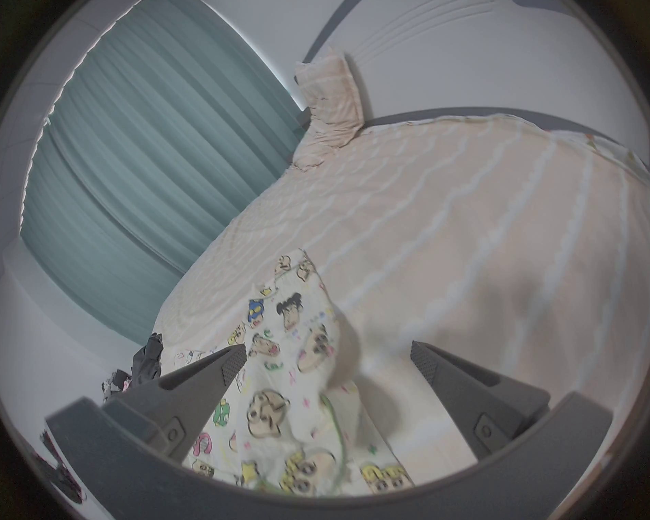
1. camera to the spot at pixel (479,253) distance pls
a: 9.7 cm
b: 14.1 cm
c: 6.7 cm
b: 14.1 cm
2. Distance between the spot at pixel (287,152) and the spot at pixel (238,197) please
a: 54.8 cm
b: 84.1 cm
a: 54.8 cm
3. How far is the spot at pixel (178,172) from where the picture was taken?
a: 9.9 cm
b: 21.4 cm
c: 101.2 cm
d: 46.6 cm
c: 101.2 cm
